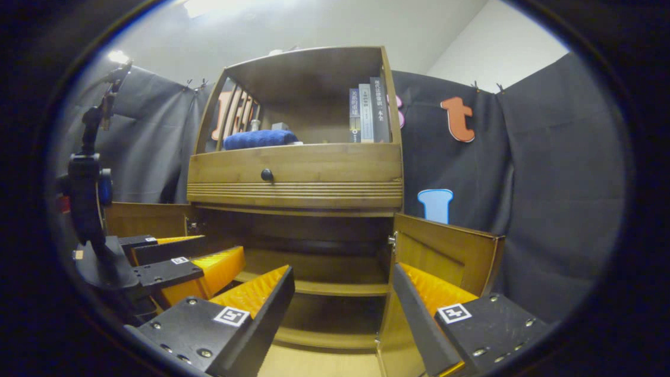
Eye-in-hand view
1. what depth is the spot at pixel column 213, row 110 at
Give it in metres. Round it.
0.47 m
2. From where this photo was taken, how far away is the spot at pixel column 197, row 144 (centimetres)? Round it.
41 cm
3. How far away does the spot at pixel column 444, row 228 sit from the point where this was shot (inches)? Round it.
6 in
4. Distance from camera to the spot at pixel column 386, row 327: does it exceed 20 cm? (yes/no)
yes
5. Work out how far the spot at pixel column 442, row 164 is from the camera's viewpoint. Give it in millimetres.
749 mm
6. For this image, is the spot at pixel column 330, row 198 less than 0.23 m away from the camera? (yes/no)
no
